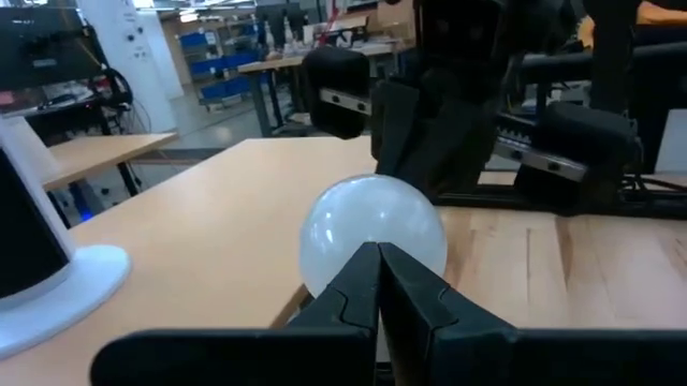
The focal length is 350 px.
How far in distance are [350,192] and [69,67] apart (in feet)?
8.442

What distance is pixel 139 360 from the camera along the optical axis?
0.034 meters

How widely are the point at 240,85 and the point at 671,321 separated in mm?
5643

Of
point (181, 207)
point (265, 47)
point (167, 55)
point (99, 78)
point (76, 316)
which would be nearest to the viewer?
point (76, 316)

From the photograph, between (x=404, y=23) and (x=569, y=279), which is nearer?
(x=569, y=279)

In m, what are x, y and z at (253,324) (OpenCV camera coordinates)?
(-0.127, 0.175, 0.473)

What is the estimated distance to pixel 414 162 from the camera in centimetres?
18.4

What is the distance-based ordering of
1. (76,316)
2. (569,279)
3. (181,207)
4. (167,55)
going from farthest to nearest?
(167,55) > (181,207) > (76,316) > (569,279)

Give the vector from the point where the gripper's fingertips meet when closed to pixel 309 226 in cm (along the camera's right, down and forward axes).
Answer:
(-2.5, -0.7, 2.7)

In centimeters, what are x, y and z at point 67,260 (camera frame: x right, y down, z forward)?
(-48.8, 11.2, 60.0)

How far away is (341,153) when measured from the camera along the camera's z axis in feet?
3.471

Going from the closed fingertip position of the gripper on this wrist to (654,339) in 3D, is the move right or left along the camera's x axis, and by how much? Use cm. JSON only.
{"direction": "right", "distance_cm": 2.1}

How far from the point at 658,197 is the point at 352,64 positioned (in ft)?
2.024

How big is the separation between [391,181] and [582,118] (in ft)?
0.373

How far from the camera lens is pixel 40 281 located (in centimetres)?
56.0

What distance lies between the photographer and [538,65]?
2.565 feet

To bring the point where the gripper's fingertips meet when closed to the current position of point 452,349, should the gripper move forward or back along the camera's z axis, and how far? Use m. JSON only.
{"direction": "back", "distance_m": 0.058}

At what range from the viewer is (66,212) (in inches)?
67.85

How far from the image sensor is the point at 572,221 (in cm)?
58.1

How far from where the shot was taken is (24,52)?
1.854 meters

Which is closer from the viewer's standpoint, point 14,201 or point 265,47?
point 14,201

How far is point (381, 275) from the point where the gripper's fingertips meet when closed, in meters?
0.024

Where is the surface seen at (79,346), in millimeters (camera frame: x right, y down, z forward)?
(-375, 212, 483)

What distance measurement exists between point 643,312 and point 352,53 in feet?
1.469

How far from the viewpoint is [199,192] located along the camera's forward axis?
949 mm

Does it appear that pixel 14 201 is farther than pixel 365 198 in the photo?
Yes

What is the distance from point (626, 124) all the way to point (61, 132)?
262.1 cm
